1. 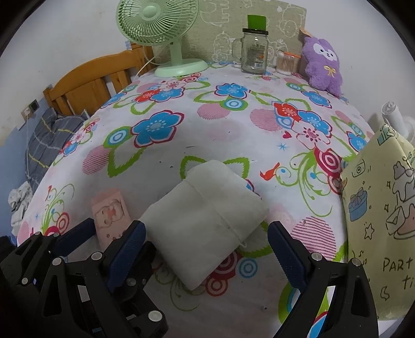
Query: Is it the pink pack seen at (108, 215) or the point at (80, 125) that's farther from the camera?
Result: the point at (80, 125)
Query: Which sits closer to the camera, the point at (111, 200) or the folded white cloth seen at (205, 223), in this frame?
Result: the folded white cloth seen at (205, 223)
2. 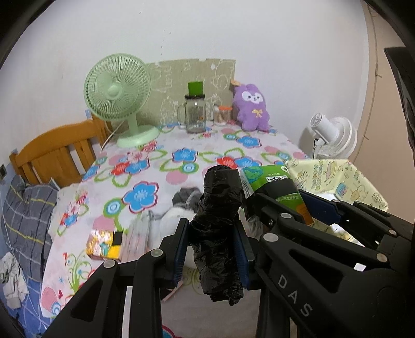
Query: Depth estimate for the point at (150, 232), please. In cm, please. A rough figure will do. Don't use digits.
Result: twenty-five centimetres
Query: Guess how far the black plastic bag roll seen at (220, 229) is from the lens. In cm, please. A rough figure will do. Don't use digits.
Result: ten centimetres
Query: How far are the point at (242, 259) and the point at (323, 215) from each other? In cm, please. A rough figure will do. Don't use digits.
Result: nine centimetres
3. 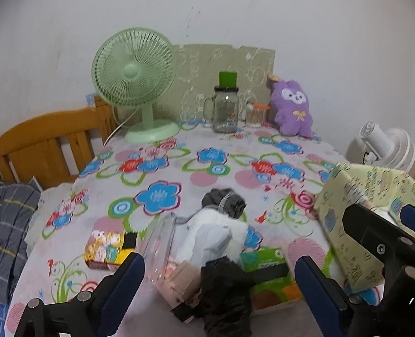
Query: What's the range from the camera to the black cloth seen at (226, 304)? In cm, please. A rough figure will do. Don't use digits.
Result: fifteen centimetres
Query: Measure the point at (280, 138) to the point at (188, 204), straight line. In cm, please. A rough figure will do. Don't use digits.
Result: thirty-nine centimetres
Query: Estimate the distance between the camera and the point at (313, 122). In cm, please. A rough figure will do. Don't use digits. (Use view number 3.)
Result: seventy-three centimetres
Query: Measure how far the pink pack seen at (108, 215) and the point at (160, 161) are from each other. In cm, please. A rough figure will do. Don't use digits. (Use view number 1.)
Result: nine centimetres
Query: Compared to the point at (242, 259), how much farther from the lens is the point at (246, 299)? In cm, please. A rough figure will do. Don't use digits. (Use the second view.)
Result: nine centimetres
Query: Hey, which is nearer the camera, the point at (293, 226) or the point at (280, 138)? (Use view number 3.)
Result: the point at (293, 226)
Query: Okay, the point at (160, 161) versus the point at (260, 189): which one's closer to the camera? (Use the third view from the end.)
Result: the point at (260, 189)
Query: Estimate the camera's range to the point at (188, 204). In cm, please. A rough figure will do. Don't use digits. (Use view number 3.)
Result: thirty-two centimetres
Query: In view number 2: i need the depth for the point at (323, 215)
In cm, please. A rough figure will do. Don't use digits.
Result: eleven centimetres
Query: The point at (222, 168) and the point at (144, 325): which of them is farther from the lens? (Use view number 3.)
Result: the point at (222, 168)
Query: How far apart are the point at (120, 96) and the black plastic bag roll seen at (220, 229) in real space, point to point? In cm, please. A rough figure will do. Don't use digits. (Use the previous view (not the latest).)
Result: forty-five centimetres
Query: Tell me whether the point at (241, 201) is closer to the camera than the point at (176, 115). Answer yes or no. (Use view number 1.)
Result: yes
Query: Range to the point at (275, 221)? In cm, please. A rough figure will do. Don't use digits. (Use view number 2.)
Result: nine centimetres
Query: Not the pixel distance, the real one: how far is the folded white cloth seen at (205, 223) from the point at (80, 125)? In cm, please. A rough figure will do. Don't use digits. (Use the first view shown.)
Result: eighty-nine centimetres
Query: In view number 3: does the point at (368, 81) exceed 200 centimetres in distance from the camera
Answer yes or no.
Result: no
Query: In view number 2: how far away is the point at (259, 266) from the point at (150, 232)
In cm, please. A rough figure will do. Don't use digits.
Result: twenty-three centimetres
